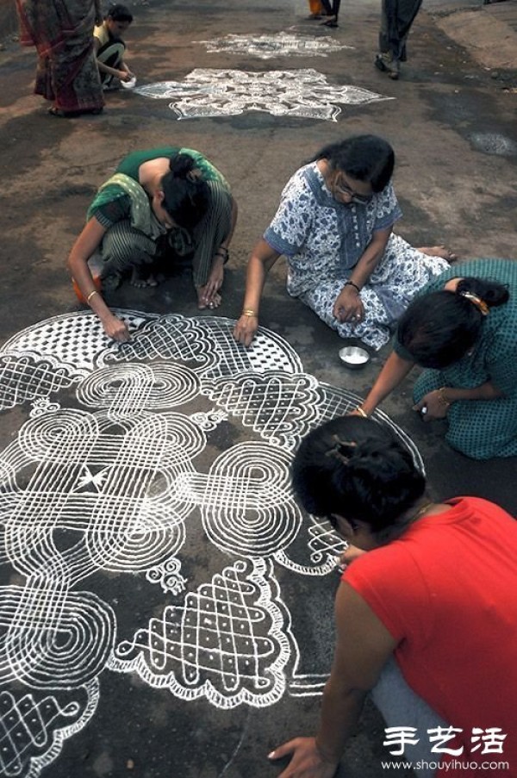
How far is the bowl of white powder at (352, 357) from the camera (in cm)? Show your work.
Edge pixels: (338, 357), (370, 357)
True size ≈ 16.1 cm
Size in pixels = 370 - 338 = 32 px
Focal length ≈ 620 px
Distance from the camera = focal length × true size / size in pixels = 620 × 16.1 / 32 = 311.9 cm
